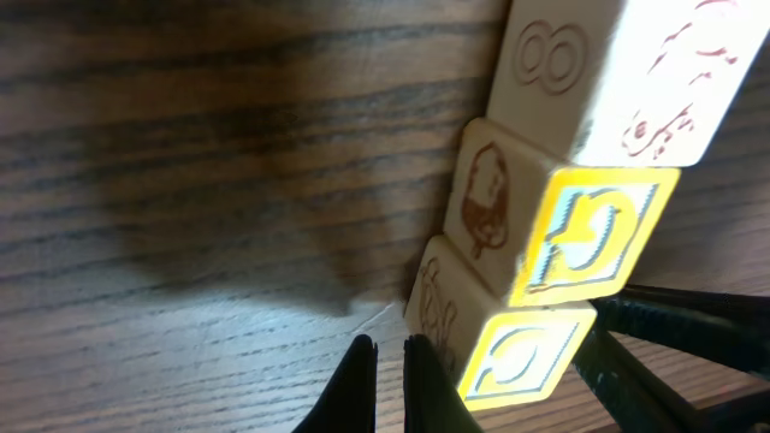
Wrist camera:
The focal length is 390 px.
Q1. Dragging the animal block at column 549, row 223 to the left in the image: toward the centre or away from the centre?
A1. Toward the centre.

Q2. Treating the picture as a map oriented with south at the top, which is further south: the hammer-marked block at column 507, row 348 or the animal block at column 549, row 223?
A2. The animal block.

